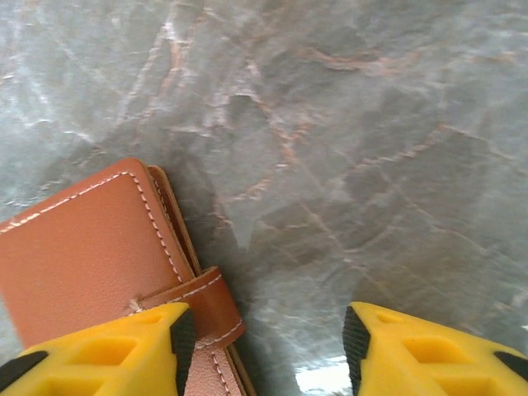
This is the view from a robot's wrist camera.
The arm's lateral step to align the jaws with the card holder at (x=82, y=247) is 6.1 centimetres left.
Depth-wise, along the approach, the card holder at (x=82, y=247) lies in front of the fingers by 1.8 centimetres.
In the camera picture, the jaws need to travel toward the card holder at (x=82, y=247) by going up.
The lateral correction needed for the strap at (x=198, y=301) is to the left.
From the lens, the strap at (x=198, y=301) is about 9.5 centimetres away.
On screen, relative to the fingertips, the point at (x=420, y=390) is lower.
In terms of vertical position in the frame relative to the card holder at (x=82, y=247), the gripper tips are further down.
